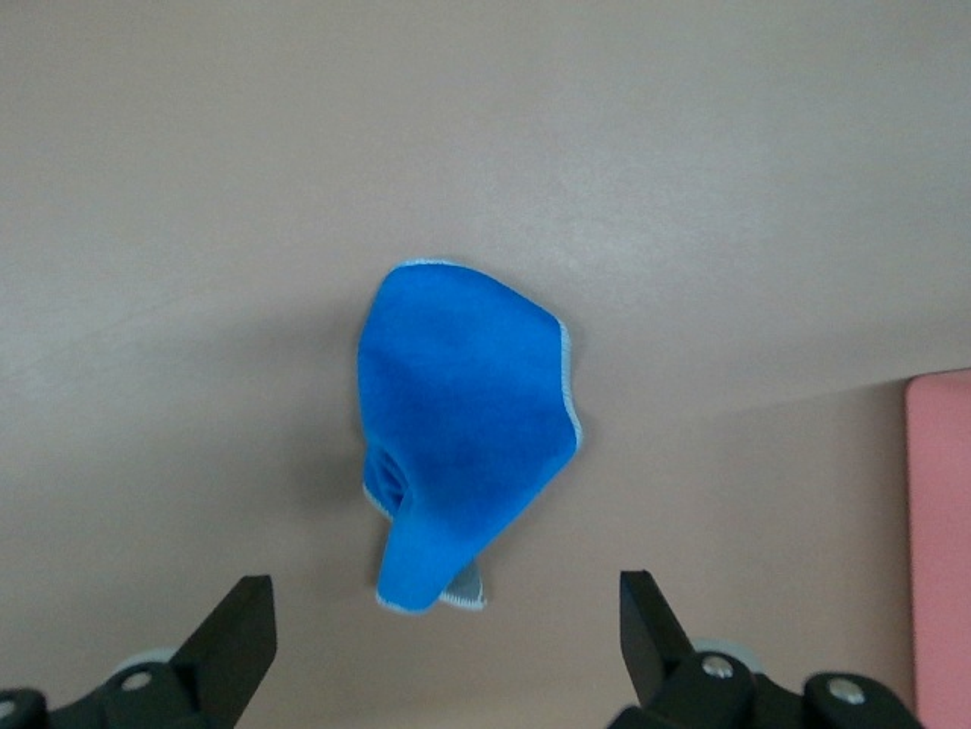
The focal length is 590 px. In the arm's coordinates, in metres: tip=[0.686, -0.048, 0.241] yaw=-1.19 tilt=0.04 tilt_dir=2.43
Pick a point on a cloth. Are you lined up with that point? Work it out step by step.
Cloth: pixel (471, 421)
Where the gripper would land: (479, 415)
Offset right in the image ~ -0.006 m
Offset up in the image ~ -0.003 m
Image right, in the arm's axes = (cos(yaw), sin(yaw)) = (cos(-1.19), sin(-1.19)) = (0.372, -0.928)
Image up, in the arm's axes = (-sin(yaw), cos(yaw)) = (0.928, 0.372)
Move = offset right * image right + offset up * image up = -0.006 * (0.372, -0.928) + (-0.003) * (0.928, 0.372) = (-0.005, 0.004) m
New position = tip + move = (0.686, -0.048) + (-0.005, 0.004) = (0.681, -0.044) m
Distance to move = sqrt((-0.005)**2 + 0.004**2) = 0.006 m
Lined up (within 0.02 m)? 0.006 < 0.02, so yes
